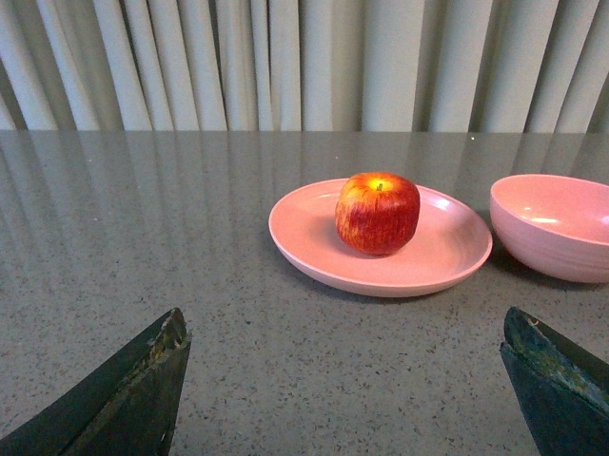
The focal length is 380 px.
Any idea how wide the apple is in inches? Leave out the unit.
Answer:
2.6
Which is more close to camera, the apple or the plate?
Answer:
apple
